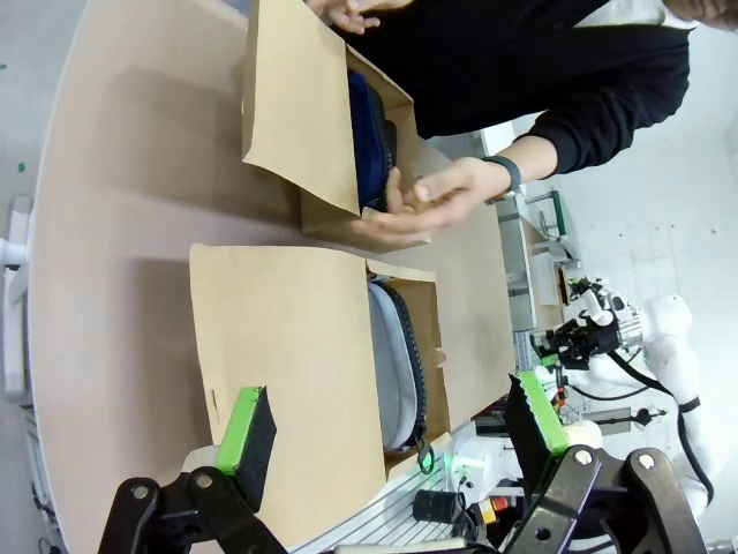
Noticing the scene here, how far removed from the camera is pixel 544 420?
0.342 feet

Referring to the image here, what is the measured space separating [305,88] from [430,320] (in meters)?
0.371

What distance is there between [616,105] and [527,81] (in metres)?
0.161

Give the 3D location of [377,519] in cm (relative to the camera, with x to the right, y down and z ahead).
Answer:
(1.8, 48.5, 76.4)

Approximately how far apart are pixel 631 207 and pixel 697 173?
0.649 metres

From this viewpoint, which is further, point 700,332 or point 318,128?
point 700,332

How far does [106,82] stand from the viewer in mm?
294

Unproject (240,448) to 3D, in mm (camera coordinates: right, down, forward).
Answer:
(-35, 45, 104)

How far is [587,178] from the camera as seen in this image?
9.668ft

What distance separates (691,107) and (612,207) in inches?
41.49

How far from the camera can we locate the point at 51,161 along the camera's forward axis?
252 mm

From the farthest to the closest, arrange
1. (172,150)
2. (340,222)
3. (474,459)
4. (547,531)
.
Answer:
(474,459) → (340,222) → (172,150) → (547,531)

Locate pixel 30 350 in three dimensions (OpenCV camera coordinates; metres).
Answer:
(-0.243, 0.048, 0.228)

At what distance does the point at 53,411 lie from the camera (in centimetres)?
23.5

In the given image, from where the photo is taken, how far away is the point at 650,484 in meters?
0.074

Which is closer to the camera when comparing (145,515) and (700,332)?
(145,515)

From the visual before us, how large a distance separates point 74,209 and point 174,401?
0.595 feet

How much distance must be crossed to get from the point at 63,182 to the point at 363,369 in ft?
1.069

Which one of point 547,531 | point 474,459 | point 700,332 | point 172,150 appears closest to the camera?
point 547,531

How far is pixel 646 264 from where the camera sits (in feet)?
8.812

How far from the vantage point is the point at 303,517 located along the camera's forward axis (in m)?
0.306

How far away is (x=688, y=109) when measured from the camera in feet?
7.409

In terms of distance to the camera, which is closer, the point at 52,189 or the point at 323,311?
the point at 52,189
